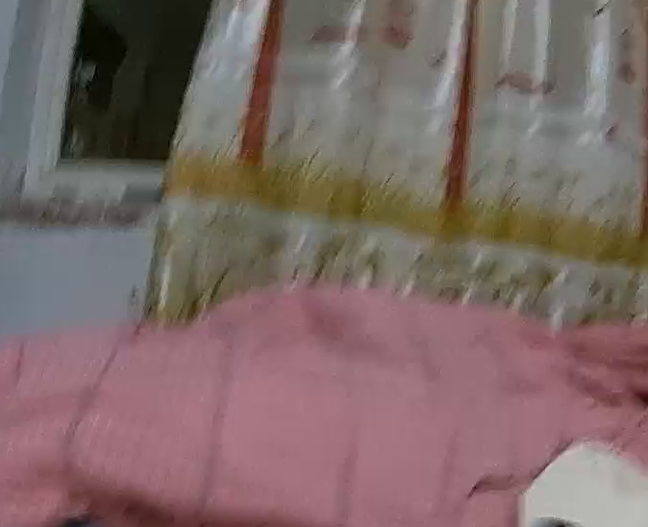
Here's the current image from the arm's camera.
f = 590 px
* **viewer distance to the point at 646,98 (cm):** 120
* **depth at the point at 199,255 (cm):** 108
* **depth to the point at 186,178 (cm):** 107
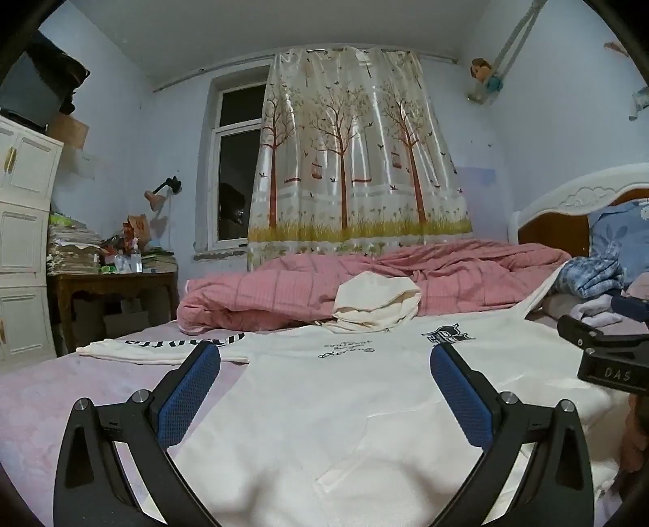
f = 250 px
* **viewer distance to the point at 284,226 (cm):** 134
* **depth at the point at 243,342 (cm):** 57
* **depth to the point at 129,253 (cm):** 116
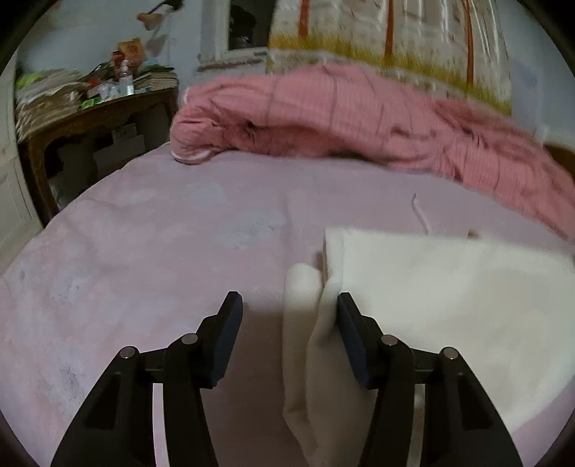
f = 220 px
* **viewer distance to the point at 427,266 (cm):** 13
* **depth at the point at 358,329 (cm):** 8
* **depth to the point at 306,324 (cm):** 13
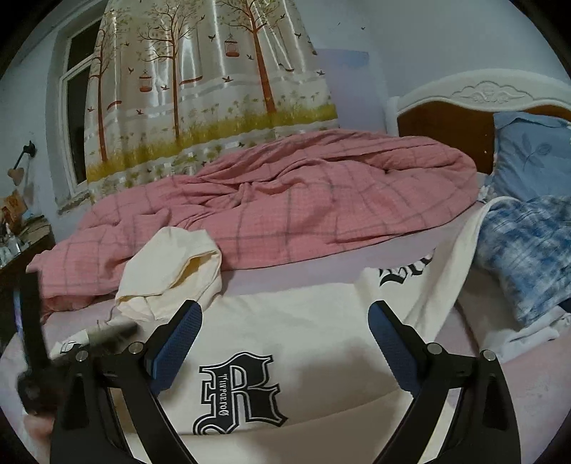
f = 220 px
* **viewer distance to the point at 185,147 (cm):** 90
* **depth at the point at 407,355 (cm):** 7
* **depth to the point at 141,236 (cm):** 50
